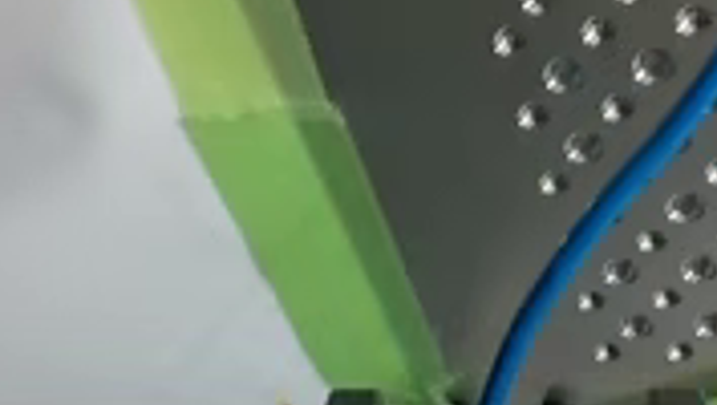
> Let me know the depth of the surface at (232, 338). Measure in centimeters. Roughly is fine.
38 cm
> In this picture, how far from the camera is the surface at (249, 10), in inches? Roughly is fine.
11 in
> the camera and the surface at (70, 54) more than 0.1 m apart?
Yes
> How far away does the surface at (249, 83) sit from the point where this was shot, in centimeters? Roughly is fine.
30 cm
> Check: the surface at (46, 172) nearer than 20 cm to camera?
No
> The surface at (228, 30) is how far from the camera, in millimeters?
295 mm
